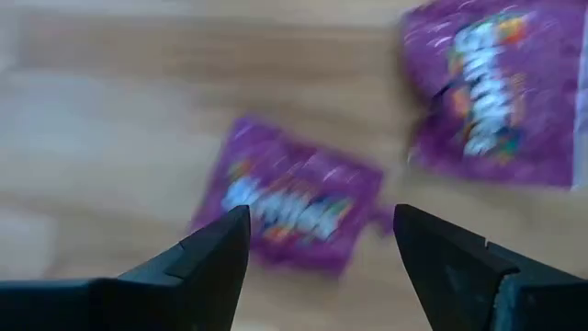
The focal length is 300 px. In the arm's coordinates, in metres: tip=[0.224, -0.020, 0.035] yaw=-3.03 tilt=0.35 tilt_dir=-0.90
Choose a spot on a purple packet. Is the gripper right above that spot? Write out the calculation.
Purple packet: pixel (307, 188)
Where the gripper would land: (336, 200)
Offset right in the picture: about -0.013 m
Offset up in the picture: about 0.006 m
Picture right, in the arm's axes = (cos(yaw), sin(yaw)) = (cos(-3.03), sin(-3.03)) = (-0.994, -0.111)
Picture up, in the arm's axes = (-sin(yaw), cos(yaw)) = (0.111, -0.994)
Move = offset right * picture right + offset up * picture up = -0.013 * (-0.994, -0.111) + 0.006 * (0.111, -0.994) = (0.014, -0.005) m
Target = tip + move = (0.224, -0.020) + (0.014, -0.005) = (0.238, -0.025) m
Length of the move = sqrt(0.014^2 + (-0.005)^2) = 0.015 m
Lined up (within 0.02 m)? 0.015 < 0.02, so yes
